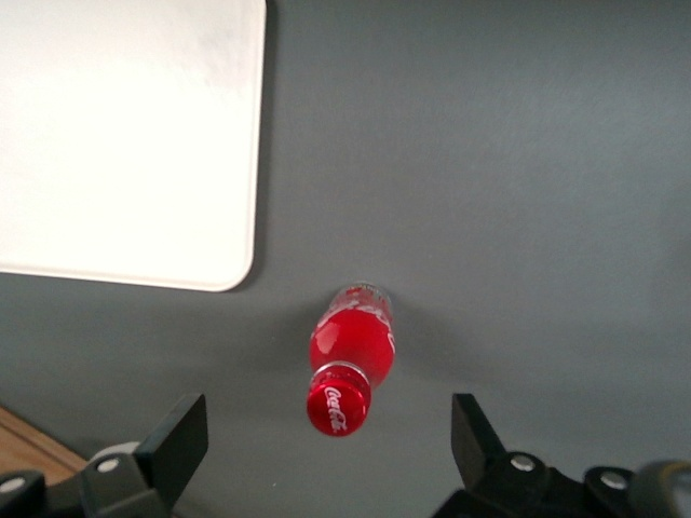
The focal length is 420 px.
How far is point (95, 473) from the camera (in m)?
0.094
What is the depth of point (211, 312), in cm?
35.6
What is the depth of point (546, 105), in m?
0.322
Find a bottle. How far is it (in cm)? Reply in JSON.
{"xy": [351, 342], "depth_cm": 22.2}
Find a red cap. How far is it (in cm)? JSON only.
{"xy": [339, 396], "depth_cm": 17.6}
